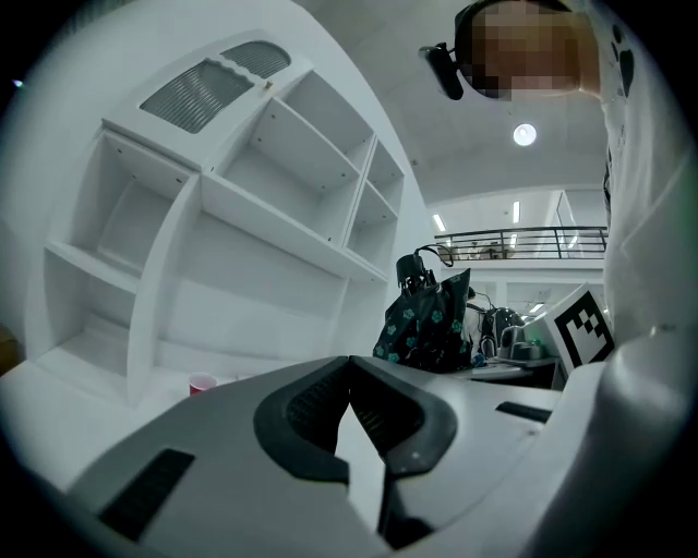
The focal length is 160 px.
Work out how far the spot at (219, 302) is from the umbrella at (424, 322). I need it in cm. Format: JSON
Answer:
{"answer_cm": 66.4}
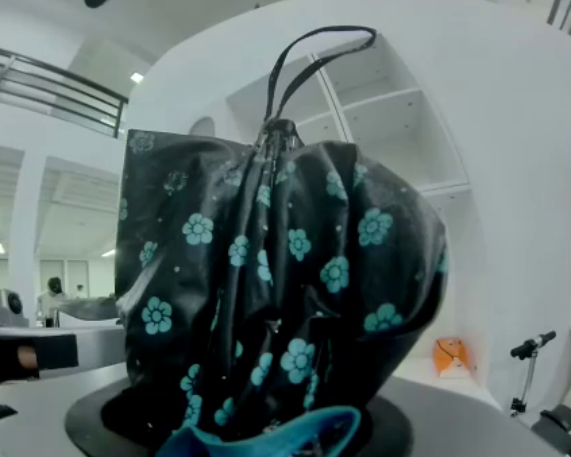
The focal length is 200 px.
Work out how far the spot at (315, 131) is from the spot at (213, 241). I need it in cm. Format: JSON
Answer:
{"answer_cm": 85.6}
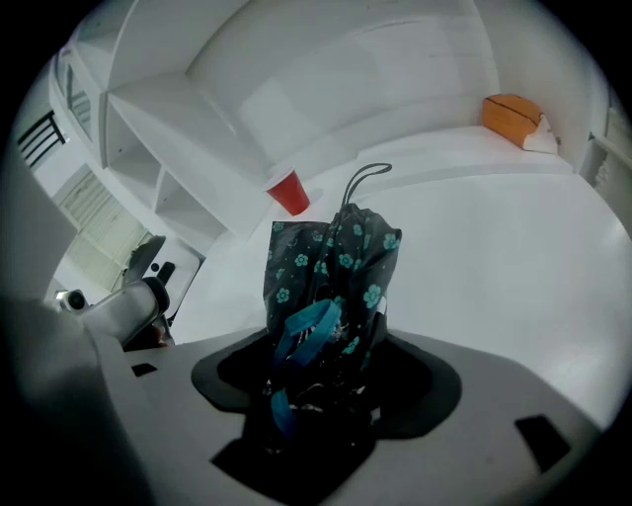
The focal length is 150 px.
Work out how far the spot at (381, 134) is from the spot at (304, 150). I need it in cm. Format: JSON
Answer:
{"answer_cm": 23.4}
